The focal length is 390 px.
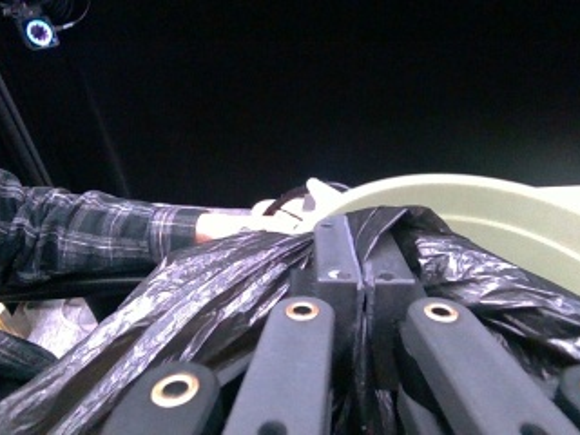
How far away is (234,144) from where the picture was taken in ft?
3.936

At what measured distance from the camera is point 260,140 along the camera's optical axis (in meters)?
1.185

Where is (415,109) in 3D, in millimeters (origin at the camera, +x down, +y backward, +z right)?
(-306, -1100, 358)

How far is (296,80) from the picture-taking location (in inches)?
42.30

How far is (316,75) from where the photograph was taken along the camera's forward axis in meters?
1.062

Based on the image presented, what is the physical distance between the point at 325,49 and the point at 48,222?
0.809m

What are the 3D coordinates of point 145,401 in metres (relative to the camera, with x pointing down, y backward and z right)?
(0.026, -0.055, -0.020)

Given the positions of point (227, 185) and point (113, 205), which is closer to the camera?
point (113, 205)

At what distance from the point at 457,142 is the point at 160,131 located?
891 millimetres

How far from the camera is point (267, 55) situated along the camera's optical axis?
1.042m

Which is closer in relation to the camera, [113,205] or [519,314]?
[519,314]

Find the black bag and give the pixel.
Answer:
[196, 290]

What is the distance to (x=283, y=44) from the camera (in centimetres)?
102.3

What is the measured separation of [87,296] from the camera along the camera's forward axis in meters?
0.489

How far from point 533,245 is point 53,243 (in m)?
0.475

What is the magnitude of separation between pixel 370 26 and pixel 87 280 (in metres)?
0.874

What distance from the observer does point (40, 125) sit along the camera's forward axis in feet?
3.635

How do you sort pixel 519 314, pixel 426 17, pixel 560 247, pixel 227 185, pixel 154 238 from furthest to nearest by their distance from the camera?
pixel 227 185 → pixel 426 17 → pixel 154 238 → pixel 560 247 → pixel 519 314
